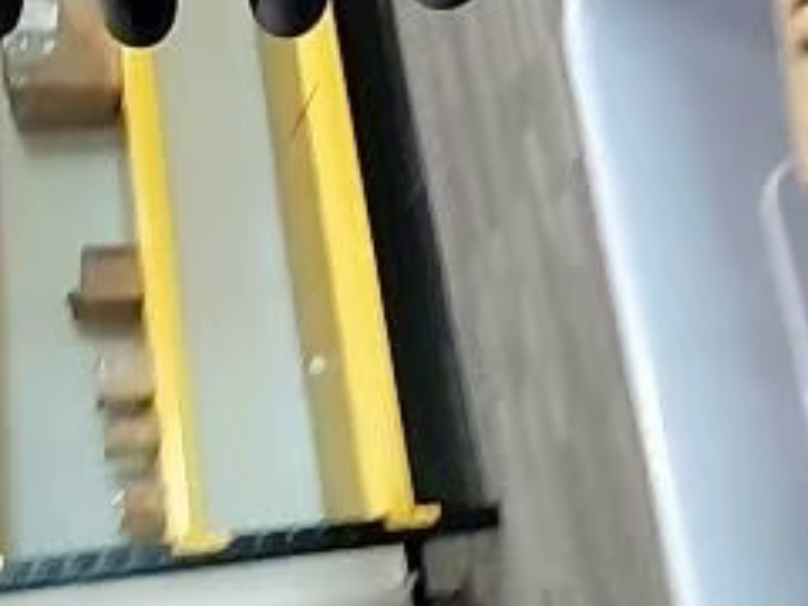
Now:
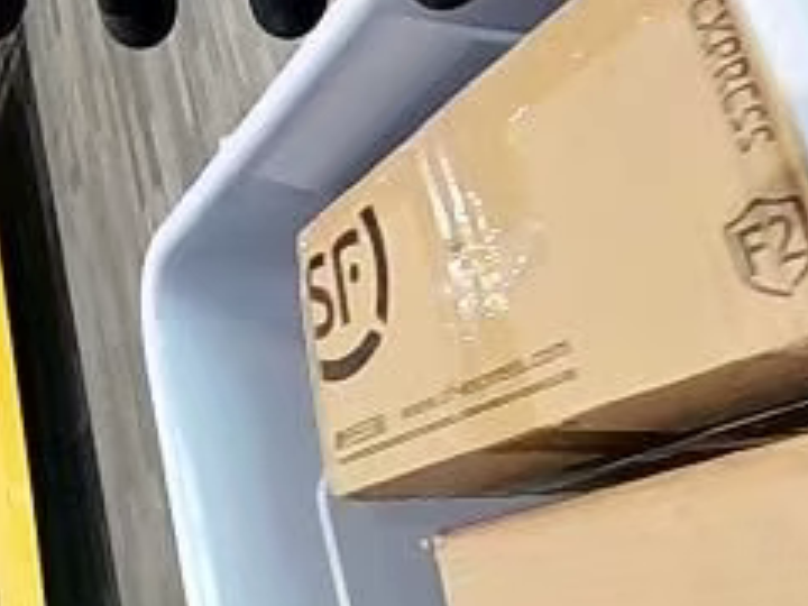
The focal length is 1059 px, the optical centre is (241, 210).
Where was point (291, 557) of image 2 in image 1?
[733, 258]
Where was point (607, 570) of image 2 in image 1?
out of view
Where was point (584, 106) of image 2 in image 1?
out of view
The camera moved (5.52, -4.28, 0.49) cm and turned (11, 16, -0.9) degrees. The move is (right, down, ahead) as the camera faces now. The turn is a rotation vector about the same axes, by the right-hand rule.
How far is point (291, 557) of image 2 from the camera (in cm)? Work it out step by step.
Match in image 1: (733, 258)
Lens distortion: small
Without the rotation = (733, 258) rotated by (-11, -16, 0.9) degrees = (412, 460)
Disparity in x = 412 − 291 = 121 px
Pixels from centre = 412 − 241 = 171 px
Depth = (focal length × move right − pixels from centre × move ahead) ÷ disparity = (1059 × 5.52 − 171 × 0.49) ÷ 121 = (5845.68 − 83.79) ÷ 121 = 5761.89 ÷ 121 = 47.6 cm
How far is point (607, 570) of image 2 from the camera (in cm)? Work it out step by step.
Match in image 1: out of view, so can't triangulate
Depth by eye ≈ 32.8 cm
